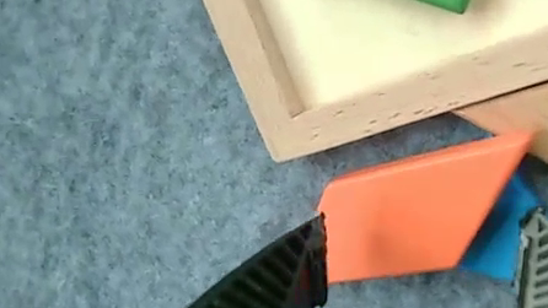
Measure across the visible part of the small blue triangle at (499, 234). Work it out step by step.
True size ≈ 2.5 cm
Opposite edges: (486, 275), (519, 173)
Apparent size = √((519 − 486)² + (275 − 173)²) = 107 px
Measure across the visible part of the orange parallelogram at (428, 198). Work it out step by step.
True size ≈ 2.5 cm
Opposite edges: (418, 155), (446, 269)
Apparent size = √((446 − 418)² + (269 − 155)²) = 117 px
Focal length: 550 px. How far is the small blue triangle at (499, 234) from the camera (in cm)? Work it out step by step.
Depth = focal length × true size / apparent size = 550 × 2.5 / 107 = 12.9 cm
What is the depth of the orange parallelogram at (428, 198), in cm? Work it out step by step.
Depth = focal length × true size / apparent size = 550 × 2.5 / 117 = 11.8 cm
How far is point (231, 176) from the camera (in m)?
0.148
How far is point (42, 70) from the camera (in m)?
0.152
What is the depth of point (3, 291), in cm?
18.6
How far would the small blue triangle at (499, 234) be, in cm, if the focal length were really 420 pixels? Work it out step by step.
Depth = focal length × true size / apparent size = 420 × 2.5 / 107 = 9.8 cm
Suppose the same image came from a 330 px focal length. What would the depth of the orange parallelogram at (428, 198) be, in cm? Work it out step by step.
Depth = focal length × true size / apparent size = 330 × 2.5 / 117 = 7.1 cm
